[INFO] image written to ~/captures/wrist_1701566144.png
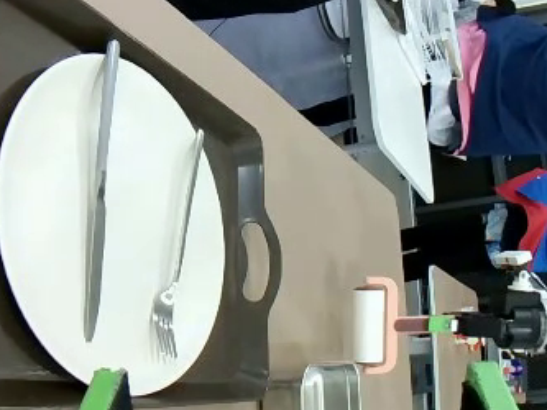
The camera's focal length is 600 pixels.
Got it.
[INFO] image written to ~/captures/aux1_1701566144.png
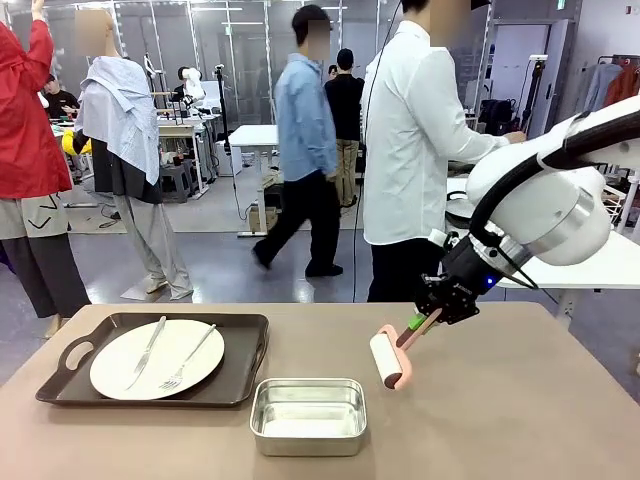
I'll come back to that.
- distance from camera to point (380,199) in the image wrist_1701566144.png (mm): 1156
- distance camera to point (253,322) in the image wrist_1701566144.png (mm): 596
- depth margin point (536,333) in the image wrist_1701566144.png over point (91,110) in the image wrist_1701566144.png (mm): 373
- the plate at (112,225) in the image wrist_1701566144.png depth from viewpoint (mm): 434
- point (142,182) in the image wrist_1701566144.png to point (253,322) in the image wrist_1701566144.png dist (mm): 205
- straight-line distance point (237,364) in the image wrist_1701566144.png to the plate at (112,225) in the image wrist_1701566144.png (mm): 219
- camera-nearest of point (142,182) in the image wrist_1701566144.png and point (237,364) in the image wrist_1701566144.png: point (142,182) in the image wrist_1701566144.png
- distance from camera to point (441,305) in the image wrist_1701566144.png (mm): 2115
